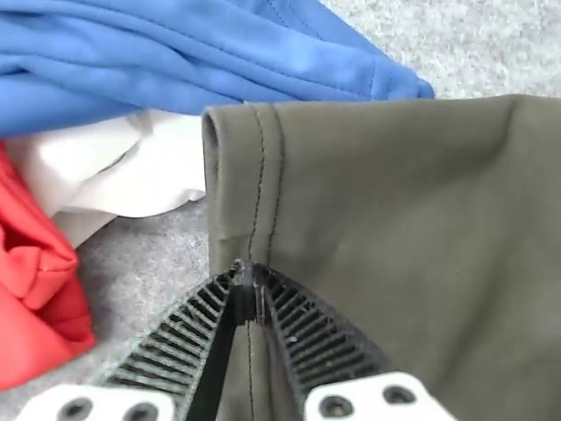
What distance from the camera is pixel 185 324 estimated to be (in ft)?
0.318

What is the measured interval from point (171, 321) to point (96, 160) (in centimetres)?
7.7

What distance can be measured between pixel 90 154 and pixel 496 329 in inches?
6.16

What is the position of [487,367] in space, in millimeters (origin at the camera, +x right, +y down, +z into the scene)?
(75, 55, 138)

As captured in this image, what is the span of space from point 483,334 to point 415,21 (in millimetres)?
138

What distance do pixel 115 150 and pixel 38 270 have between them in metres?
0.053

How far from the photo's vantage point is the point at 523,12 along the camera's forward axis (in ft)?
0.607

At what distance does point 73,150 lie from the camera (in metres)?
0.141

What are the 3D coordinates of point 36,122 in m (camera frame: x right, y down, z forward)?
(-0.071, -0.026, 0.122)

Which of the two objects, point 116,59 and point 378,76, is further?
point 378,76

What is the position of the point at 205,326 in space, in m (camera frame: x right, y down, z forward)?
(-0.016, 0.029, 0.098)

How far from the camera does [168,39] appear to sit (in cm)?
12.5

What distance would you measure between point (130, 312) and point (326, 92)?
109 millimetres

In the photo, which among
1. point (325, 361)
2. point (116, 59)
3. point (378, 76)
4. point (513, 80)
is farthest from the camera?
point (513, 80)

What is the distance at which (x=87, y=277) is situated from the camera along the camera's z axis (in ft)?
0.512

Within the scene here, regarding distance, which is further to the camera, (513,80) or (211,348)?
(513,80)

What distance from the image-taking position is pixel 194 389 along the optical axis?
0.256ft

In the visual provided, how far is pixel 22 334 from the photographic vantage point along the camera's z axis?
0.419 feet

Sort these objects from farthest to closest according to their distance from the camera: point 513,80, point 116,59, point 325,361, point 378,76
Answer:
point 513,80 > point 378,76 > point 116,59 > point 325,361

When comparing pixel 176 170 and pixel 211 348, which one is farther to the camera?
pixel 176 170

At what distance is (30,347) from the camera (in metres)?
0.129

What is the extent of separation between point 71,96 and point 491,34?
0.178 metres

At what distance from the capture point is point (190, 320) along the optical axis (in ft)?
0.321
